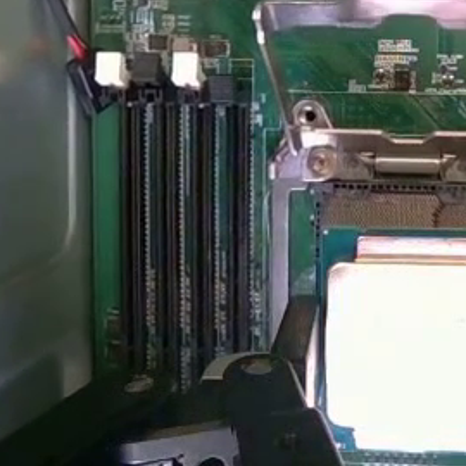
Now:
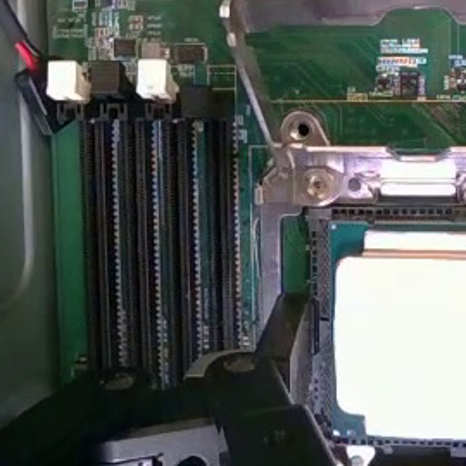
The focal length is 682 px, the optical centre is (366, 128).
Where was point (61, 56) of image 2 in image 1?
[103, 48]
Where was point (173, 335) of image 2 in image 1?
[194, 291]
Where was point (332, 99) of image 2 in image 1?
[336, 90]
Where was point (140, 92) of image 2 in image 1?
[174, 80]
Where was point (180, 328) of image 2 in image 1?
[200, 285]
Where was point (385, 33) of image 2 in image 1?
[383, 35]
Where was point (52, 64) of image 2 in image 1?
[100, 55]
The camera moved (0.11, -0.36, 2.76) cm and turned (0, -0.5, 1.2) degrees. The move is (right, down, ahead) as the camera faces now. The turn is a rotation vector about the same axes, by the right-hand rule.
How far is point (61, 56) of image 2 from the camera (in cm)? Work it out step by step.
Match in image 1: (103, 48)
Lens distortion: small
Without the rotation = (103, 48) rotated by (0, 0.5, -1.2) degrees = (108, 54)
Parallax in x = 108 - 61 = 47 px
Pixels from centre = 108 - 366 = -258 px
Depth = (focal length * move right - pixels from centre * move ahead) / parallax = (682 * 0.11 - (-258) * 2.76) / 47 = (75.02 - (-712.08)) / 47 = 787.1 / 47 = 16.7 cm
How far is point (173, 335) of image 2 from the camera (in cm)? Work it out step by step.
Match in image 1: (194, 291)
Lens distortion: small
Without the rotation = (194, 291) rotated by (0, 0.5, -1.2) degrees = (204, 294)
Parallax in y = 294 - 335 = -41 px
Pixels from centre = 294 - 128 = 166 px
Depth = (focal length * move down - pixels from centre * move ahead) / parallax = (682 * (-0.36) - 166 * 2.76) / (-41) = (-245.52 - 458.16) / (-41) = -703.68 / (-41) = 17.2 cm
